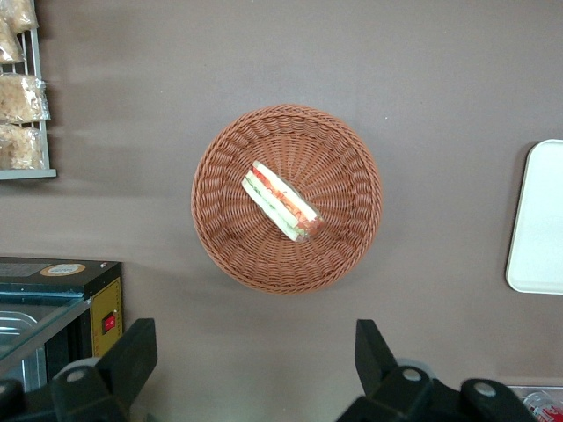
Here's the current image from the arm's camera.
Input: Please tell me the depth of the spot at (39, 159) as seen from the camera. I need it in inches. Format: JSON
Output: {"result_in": 20.8}
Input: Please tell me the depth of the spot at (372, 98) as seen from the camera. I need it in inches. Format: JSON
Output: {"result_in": 21.7}
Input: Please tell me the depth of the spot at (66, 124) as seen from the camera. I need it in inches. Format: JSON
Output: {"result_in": 21.9}
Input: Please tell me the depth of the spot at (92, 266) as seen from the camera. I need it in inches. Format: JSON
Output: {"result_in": 21.8}
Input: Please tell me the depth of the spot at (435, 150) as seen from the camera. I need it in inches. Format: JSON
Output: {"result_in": 22.3}
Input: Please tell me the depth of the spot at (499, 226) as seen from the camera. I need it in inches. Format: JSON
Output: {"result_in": 23.1}
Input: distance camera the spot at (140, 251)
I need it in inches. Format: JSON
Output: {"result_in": 23.3}
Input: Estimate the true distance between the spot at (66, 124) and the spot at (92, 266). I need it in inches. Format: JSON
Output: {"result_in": 9.4}
